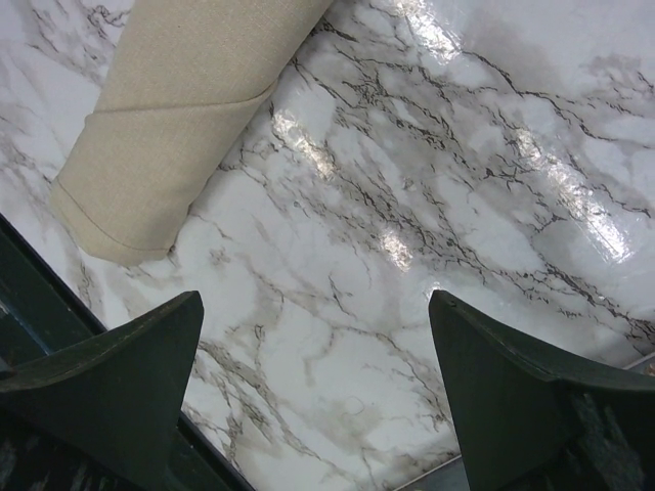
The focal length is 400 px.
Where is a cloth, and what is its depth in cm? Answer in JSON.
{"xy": [197, 65], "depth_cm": 21.5}
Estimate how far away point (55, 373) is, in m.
0.075
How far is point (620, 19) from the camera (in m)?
0.176
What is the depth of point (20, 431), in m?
0.063
